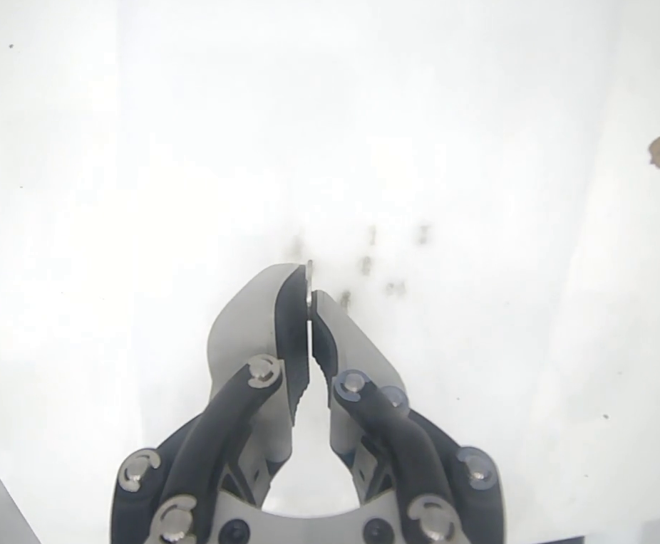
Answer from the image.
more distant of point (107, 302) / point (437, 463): point (107, 302)
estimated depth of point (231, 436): 7.4cm
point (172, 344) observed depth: 17.8cm
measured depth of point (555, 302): 17.4cm
